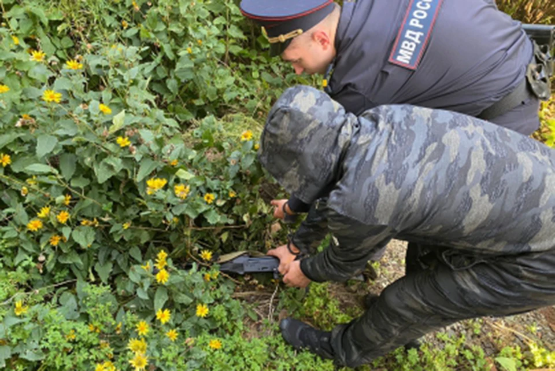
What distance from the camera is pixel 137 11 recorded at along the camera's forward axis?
278 cm

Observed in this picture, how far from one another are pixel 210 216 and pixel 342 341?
951 mm

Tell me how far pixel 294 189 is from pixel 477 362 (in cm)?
179

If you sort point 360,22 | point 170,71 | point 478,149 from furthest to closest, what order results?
point 170,71
point 360,22
point 478,149

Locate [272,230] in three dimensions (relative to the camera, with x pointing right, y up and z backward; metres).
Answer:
(-0.03, -0.28, -2.66)

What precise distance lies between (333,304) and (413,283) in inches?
28.3

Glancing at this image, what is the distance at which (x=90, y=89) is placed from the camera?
8.17 feet

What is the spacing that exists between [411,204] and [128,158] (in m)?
1.27

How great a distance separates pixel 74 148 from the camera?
6.71 feet

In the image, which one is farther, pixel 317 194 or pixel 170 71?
pixel 170 71

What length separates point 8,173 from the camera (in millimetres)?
2096

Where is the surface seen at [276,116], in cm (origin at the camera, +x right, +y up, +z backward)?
(0, 23, -141)

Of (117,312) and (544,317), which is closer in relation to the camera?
(117,312)

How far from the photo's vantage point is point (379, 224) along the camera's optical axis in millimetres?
1449

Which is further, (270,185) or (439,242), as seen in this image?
(270,185)

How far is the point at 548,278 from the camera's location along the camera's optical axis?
62.5 inches

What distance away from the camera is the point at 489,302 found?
1.70 meters

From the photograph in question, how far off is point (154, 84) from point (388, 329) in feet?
6.62

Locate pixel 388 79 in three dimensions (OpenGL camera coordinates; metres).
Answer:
(0.47, 0.45, -1.81)

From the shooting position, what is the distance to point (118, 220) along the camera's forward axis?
2115mm

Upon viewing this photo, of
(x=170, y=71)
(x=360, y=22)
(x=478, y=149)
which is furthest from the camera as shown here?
(x=170, y=71)

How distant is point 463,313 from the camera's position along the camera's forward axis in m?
1.80

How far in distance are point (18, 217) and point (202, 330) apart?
1017 mm
